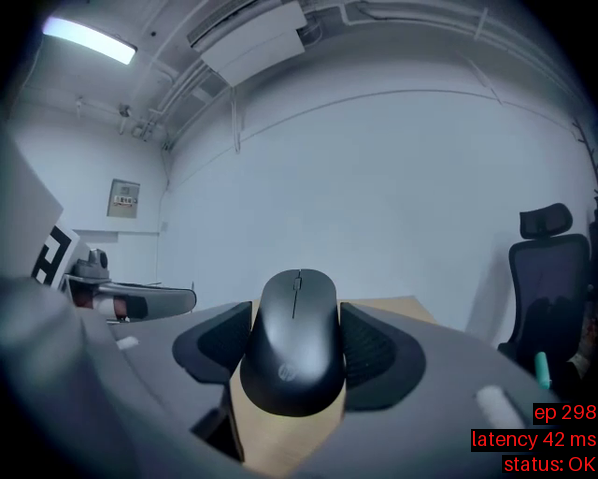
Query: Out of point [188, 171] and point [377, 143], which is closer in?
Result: point [377, 143]
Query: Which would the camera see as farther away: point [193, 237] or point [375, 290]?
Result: point [193, 237]
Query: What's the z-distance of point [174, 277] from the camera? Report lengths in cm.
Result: 144
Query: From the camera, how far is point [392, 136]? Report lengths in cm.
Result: 65
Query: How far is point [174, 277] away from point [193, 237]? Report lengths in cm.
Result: 78
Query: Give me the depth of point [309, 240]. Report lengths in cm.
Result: 82
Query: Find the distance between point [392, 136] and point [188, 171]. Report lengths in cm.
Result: 200
